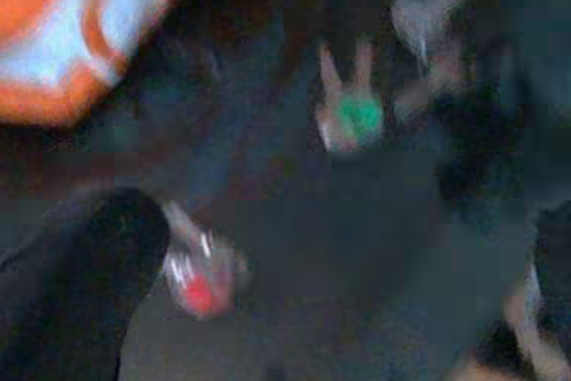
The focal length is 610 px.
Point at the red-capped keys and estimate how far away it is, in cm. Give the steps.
Pixel: (196, 274)
Endpoints: (171, 292), (212, 232)
Apparent span = √((212 − 171)² + (292 − 232)²) = 73 px
True span ≈ 3.1 cm
Depth = focal length × true span ÷ apparent span = 610 × 3.1 ÷ 73 = 25.9 cm
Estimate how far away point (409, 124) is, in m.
0.284
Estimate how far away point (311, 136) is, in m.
0.284
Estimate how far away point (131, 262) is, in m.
0.089
